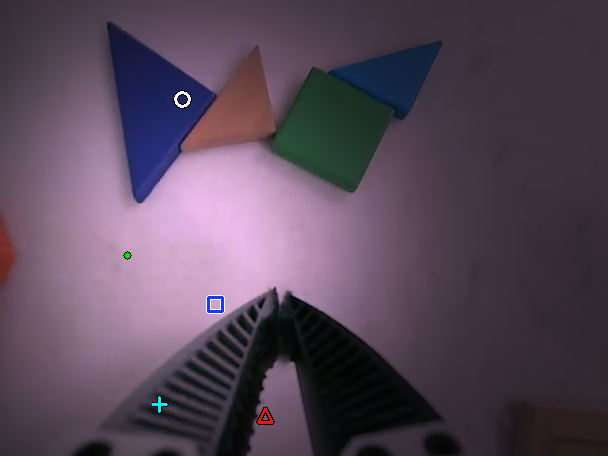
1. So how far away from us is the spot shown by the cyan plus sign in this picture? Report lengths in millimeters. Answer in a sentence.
The depth is 86 mm.
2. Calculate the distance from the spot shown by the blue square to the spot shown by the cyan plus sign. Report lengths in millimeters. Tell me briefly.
Just about 73 mm.
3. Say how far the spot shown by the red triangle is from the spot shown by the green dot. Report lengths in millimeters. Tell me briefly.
Somewhere around 77 mm.
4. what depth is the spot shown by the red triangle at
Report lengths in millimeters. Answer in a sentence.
The spot shown by the red triangle sits about 155 mm away.
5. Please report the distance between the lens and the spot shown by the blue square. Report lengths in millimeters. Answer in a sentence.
It's about 158 mm away.
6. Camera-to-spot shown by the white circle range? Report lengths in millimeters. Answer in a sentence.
I'd say 163 mm.
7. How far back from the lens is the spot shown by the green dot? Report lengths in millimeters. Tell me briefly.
Roughly 158 mm.
